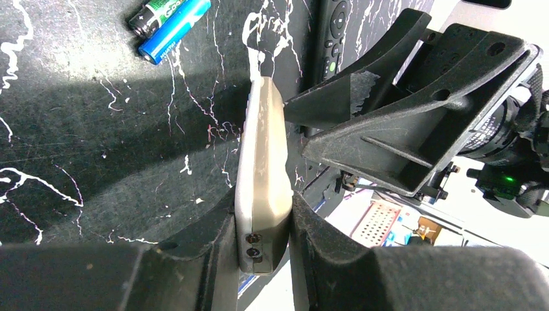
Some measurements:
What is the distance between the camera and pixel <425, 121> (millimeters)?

It's about 166 mm away.

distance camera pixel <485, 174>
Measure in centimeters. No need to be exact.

Approximately 26 cm.

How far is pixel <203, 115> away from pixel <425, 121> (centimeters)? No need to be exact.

I'd say 14 cm.

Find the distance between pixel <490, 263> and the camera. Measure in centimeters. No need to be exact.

I'd estimate 3 cm.

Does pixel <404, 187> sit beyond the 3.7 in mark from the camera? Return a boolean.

True

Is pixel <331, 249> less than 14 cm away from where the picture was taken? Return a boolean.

True

